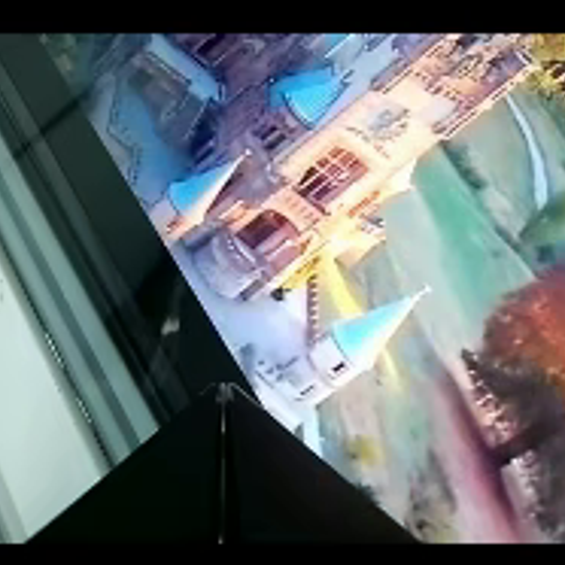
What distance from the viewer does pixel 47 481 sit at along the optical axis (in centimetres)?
43.8

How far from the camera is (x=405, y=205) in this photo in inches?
16.47

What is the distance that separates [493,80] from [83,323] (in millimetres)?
297

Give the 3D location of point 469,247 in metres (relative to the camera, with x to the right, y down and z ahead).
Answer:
(0.103, -0.019, 0.401)

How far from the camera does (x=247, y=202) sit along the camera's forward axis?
0.450 metres

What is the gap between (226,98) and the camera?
18.85 inches

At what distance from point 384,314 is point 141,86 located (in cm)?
24.8

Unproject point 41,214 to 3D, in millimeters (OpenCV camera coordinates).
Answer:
(-177, -51, 502)

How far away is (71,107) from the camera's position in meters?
0.522

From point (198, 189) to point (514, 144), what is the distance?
0.633 feet

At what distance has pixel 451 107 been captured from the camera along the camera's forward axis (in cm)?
42.8

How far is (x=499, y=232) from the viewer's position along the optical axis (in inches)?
15.70

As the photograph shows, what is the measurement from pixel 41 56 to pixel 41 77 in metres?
0.020

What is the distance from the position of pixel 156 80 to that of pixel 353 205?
18.1 cm

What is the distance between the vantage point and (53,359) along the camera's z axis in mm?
467

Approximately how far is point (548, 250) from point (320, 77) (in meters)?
0.179

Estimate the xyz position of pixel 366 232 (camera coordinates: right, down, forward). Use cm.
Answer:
(4.9, -2.9, 42.0)

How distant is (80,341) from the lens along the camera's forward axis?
0.462 m
